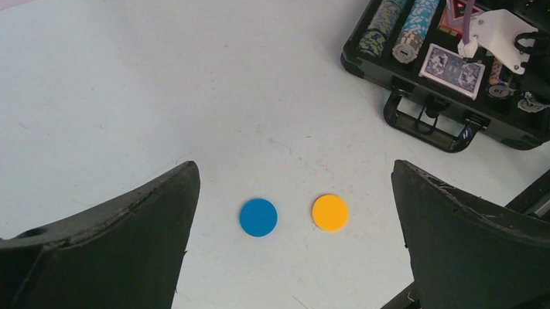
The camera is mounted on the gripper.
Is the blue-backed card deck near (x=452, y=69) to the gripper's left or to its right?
right
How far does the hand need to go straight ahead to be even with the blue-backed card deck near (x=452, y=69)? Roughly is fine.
0.31 m
